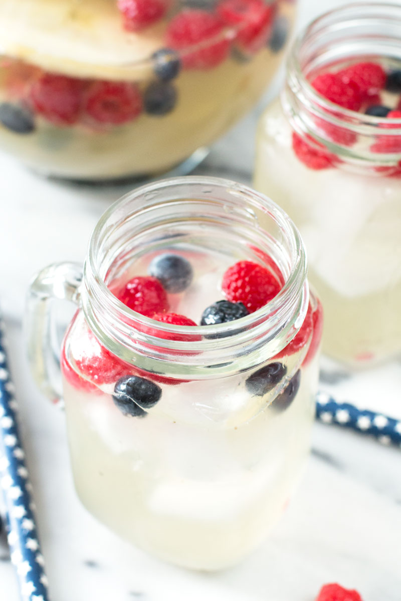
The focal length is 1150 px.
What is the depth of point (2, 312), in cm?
48.4
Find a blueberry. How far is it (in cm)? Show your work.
Pixel: (136, 394)
Edges: (113, 397), (161, 393)
Apparent size = √((161 - 113)² + (397 - 393)²) = 48 px
True size ≈ 1.5 cm
Distance = focal length × true size / apparent size = 1150 × 1.5 / 48 = 35.9 cm
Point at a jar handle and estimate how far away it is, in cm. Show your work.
Pixel: (45, 322)
Edges: (41, 390), (56, 264)
Apparent size = √((56 - 41)² + (390 - 264)²) = 127 px
True size ≈ 4.5 cm
Distance = focal length × true size / apparent size = 1150 × 4.5 / 127 = 40.7 cm
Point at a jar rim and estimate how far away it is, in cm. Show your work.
Pixel: (233, 330)
Edges: (83, 280), (307, 289)
Apparent size = √((307 - 83)² + (289 - 280)²) = 224 px
True size ≈ 6.8 cm
Distance = focal length × true size / apparent size = 1150 × 6.8 / 224 = 34.9 cm
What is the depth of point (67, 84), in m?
0.44
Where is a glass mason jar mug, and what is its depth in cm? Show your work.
Pixel: (184, 378)
Edges: (181, 180), (187, 565)
Apparent size = √((187 - 181)² + (565 - 180)²) = 385 px
True size ≈ 12.4 cm
Distance = focal length × true size / apparent size = 1150 × 12.4 / 385 = 37.0 cm
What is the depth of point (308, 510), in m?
0.43
